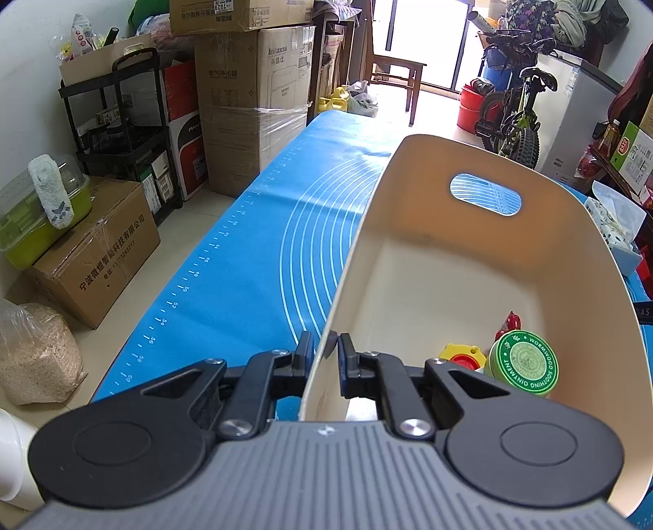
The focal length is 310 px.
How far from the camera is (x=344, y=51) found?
1.56m

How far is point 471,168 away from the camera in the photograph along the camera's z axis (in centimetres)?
27.1

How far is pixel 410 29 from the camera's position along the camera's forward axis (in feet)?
7.29

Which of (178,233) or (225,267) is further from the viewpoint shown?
(178,233)

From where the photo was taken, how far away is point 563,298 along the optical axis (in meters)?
0.23

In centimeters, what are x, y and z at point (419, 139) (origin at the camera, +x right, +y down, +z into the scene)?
(8.6, -12.2, 26.0)

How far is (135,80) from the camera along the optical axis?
0.71 metres

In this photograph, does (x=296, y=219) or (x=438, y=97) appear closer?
(x=296, y=219)

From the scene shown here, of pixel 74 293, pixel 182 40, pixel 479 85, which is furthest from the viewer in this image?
pixel 479 85

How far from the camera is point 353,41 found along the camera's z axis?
5.094ft

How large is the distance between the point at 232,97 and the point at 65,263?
687 mm

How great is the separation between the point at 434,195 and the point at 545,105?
1611 millimetres

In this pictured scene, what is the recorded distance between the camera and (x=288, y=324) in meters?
0.25

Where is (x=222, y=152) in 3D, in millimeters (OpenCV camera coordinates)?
(-373, -412, 985)

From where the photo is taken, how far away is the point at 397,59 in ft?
5.03

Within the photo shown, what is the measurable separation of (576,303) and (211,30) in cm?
94.7

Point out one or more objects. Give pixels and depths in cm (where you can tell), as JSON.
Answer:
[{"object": "cream bin", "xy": [604, 261]}, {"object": "green ointment tin", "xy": [523, 363], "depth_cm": 15.0}]

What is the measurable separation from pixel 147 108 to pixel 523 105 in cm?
132.8
